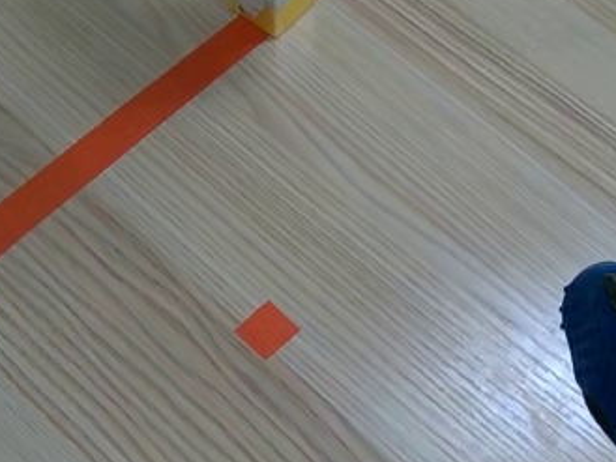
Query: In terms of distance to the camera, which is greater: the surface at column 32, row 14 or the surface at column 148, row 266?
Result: surface at column 32, row 14
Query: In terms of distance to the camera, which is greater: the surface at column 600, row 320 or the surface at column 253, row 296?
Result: surface at column 253, row 296
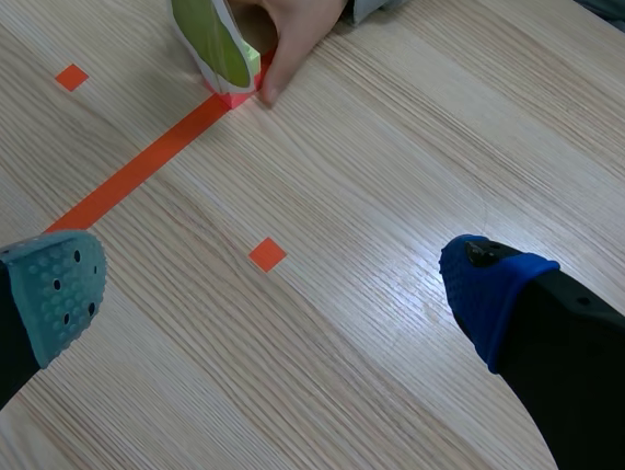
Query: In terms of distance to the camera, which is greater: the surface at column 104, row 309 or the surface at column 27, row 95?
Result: surface at column 27, row 95
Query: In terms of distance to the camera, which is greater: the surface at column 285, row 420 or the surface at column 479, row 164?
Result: surface at column 479, row 164
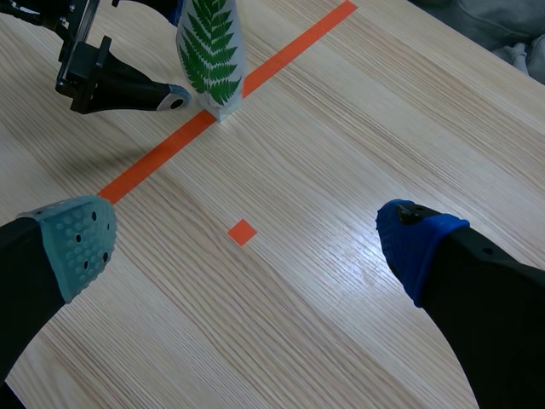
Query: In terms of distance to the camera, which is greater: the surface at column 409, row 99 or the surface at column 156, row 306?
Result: surface at column 409, row 99
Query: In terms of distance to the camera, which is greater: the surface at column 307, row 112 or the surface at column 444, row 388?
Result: surface at column 307, row 112
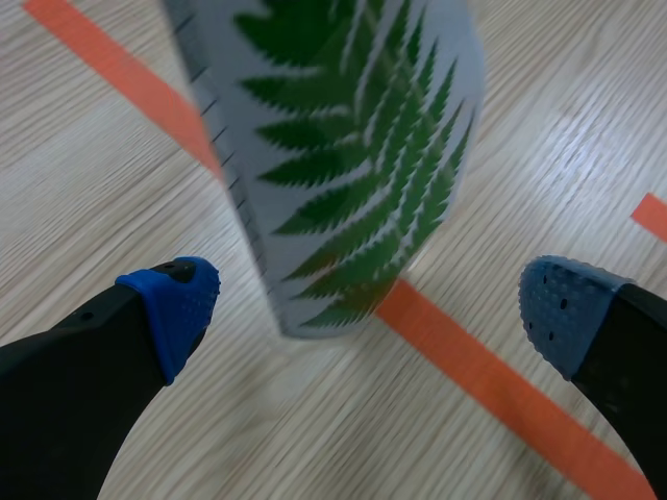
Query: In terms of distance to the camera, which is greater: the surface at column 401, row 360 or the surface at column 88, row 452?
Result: surface at column 401, row 360
